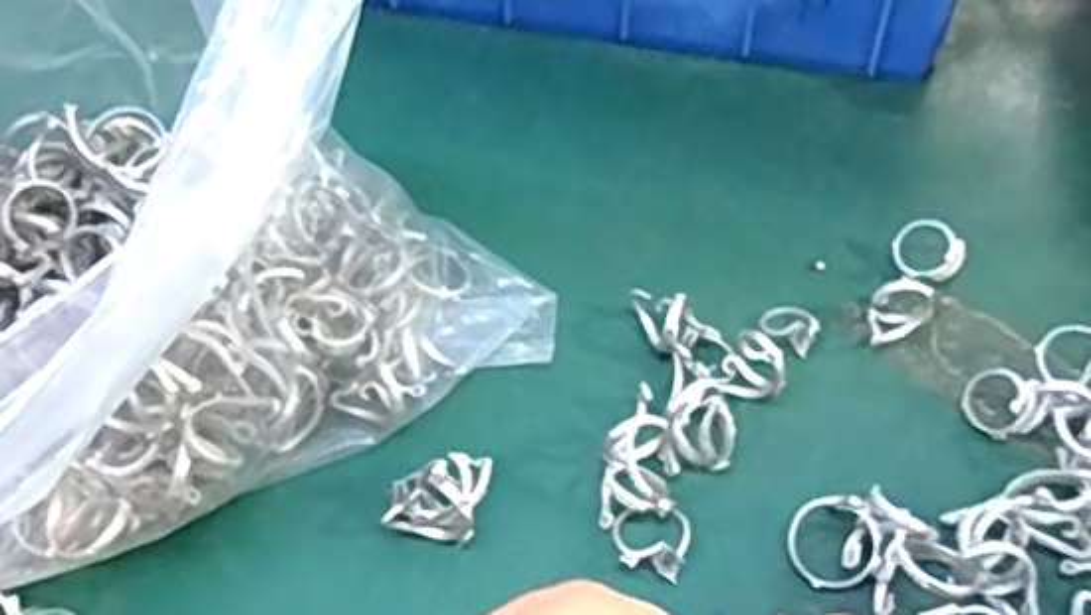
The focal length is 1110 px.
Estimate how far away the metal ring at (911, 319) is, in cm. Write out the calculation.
Edges: (901, 276), (901, 340)
Actual size ≈ 2.2 cm
Size in pixels = 340 − 276 = 64 px
Distance from the camera = focal length × actual size ÷ size in pixels = 1110 × 2.2 ÷ 64 = 38.2 cm
